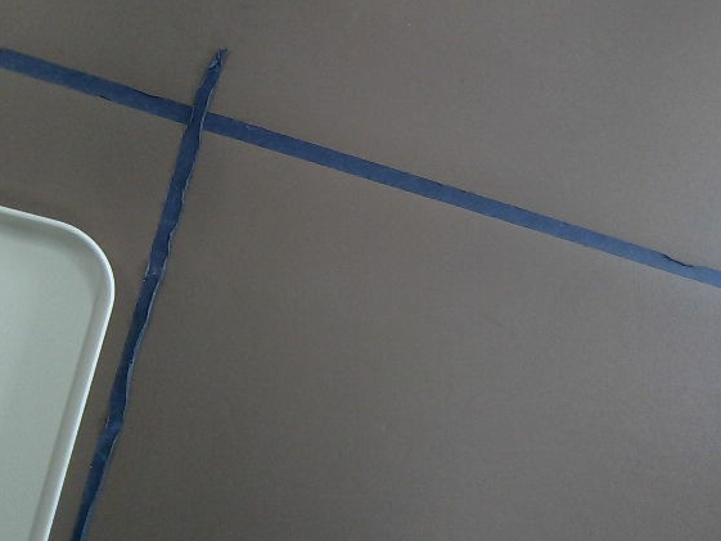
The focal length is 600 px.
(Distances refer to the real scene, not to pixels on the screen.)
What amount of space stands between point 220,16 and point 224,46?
0.016 meters

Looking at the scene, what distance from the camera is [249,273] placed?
319mm

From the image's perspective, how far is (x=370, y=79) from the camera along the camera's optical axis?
33.3 centimetres

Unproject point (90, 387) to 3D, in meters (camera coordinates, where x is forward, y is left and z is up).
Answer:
(0.300, 0.137, -0.059)

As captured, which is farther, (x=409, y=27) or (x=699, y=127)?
(x=699, y=127)

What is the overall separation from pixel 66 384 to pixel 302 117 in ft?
0.604

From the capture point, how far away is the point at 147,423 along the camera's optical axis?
1.007 feet

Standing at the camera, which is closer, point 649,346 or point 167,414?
point 167,414

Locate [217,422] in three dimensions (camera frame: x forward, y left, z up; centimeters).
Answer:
(31.5, 7.6, -8.0)

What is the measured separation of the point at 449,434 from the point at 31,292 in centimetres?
23.5

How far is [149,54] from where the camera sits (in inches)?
12.11

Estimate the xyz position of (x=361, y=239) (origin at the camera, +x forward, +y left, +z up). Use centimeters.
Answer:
(33.2, -0.1, 1.7)

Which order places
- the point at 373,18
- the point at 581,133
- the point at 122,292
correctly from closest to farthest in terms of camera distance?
the point at 122,292 < the point at 373,18 < the point at 581,133

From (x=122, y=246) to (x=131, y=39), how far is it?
10.6 centimetres

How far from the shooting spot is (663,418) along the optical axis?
1.225 ft

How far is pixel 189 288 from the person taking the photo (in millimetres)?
312

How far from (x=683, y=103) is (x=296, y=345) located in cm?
28.2

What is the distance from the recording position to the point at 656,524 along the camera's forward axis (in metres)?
0.372

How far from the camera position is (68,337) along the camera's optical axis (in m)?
0.296

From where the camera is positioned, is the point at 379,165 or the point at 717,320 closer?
the point at 379,165

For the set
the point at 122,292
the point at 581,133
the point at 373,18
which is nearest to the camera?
the point at 122,292

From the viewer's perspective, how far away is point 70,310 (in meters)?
0.296

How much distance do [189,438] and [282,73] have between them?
20.0cm
